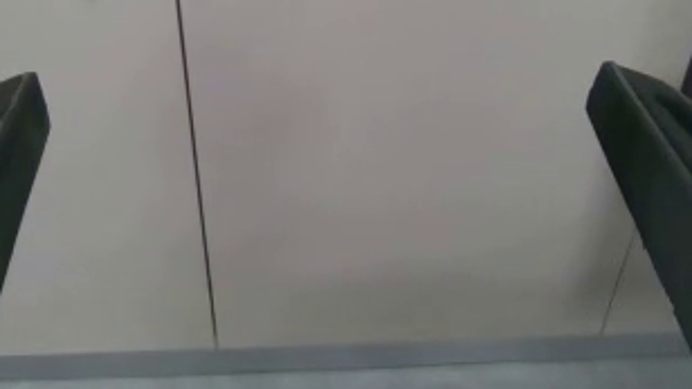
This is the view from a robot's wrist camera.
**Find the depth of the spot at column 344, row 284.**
71.9 cm

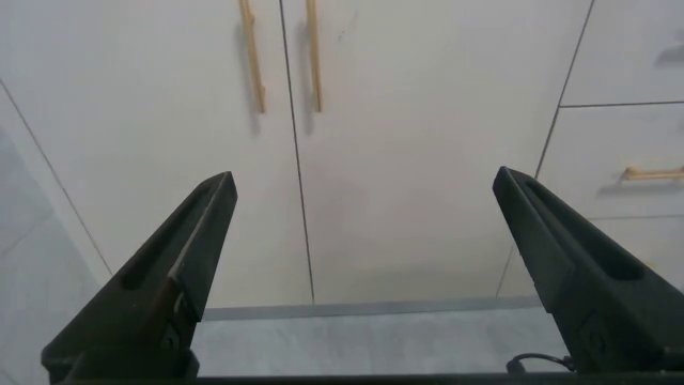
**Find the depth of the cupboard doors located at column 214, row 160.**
54.9 cm

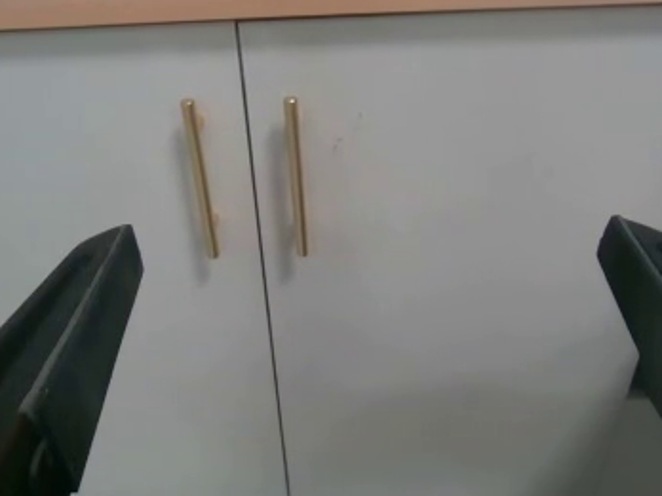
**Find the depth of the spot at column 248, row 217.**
55.6 cm

